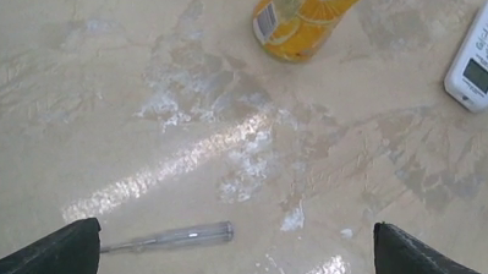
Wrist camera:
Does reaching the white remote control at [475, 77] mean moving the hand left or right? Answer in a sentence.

To line up with the white remote control at [475, 77], the gripper must shift right.

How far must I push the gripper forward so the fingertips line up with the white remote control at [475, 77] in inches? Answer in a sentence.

Counting only the direction the gripper points, the white remote control at [475, 77] is ahead of the jaw tips by 10.6 inches.

